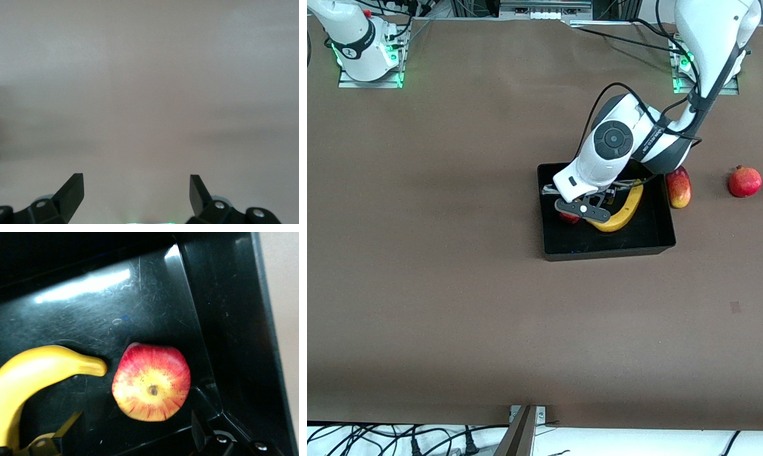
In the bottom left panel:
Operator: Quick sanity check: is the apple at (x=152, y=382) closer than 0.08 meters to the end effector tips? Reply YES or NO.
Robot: YES
